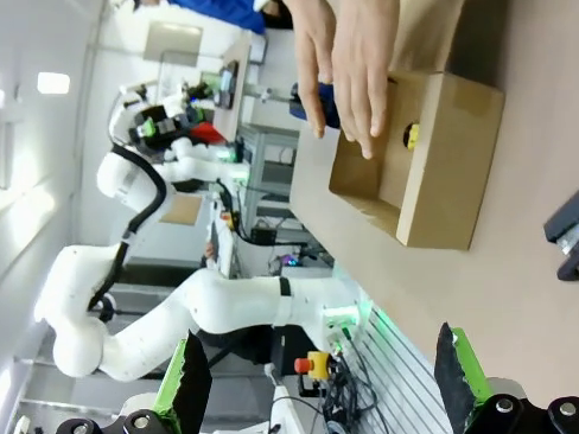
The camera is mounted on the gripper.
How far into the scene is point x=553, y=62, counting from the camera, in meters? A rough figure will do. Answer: Depth: 0.34 meters.
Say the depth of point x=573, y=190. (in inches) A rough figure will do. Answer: Roughly 13 inches.
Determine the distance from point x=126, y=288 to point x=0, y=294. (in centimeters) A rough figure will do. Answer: Somewhere around 262 centimeters.
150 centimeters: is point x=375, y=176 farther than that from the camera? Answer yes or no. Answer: no
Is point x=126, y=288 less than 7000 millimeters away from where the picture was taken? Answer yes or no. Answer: yes
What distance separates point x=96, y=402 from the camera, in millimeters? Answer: 3481 millimeters from the camera.
